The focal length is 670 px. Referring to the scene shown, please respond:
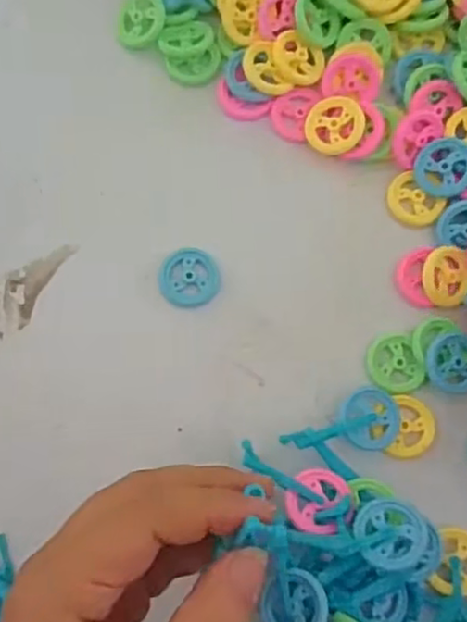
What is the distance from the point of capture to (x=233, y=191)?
14.26 inches

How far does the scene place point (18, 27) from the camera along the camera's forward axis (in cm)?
36.7

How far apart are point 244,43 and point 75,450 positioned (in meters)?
0.228

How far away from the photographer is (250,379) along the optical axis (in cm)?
33.4

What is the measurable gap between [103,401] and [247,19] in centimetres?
21.3

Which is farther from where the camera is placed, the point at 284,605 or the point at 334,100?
the point at 334,100

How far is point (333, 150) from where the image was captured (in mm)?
346

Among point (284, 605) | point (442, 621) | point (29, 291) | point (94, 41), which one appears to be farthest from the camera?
point (94, 41)

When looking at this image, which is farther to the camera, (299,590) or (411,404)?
(411,404)

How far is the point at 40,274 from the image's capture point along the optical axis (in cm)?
33.6

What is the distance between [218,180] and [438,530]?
20.8 cm

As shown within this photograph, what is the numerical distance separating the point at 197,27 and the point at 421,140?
13.2 cm

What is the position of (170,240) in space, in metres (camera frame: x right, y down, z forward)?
(-0.033, -0.037, 0.352)

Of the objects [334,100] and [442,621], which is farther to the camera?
[334,100]

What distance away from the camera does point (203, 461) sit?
31.9 cm

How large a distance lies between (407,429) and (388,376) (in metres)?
0.027

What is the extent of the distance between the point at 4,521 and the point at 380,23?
12.50 inches

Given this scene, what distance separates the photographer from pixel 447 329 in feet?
1.093

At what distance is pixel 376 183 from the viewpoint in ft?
1.161

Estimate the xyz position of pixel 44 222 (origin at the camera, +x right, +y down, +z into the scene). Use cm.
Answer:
(-9.9, -4.6, 34.5)

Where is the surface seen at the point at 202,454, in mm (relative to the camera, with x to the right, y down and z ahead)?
(-15, 70, 320)

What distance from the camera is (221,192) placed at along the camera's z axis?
36.2cm

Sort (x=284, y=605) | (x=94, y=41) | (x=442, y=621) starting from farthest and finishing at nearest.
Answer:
1. (x=94, y=41)
2. (x=442, y=621)
3. (x=284, y=605)
